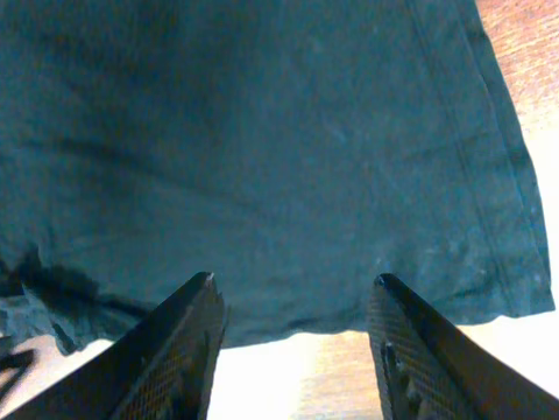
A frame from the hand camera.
**Quick one: depth of pixel <311, 48>?
(A) 54.7 centimeters
(B) 5.5 centimeters
(C) 11.9 centimeters
(D) 25.5 centimeters**
D

**Which one's nearer, pixel <531, 27> or pixel <1, 36>?
(A) pixel <531, 27>
(B) pixel <1, 36>**
A

**Estimate how far from the lens pixel <466, 175> is.
(A) 23.2 centimeters
(B) 42.6 centimeters**
A

**In this picture, how far from the camera is pixel <151, 36>?
(A) 105.7 centimeters
(B) 30.3 centimeters
(C) 197.4 centimeters
(D) 56.6 centimeters**
B

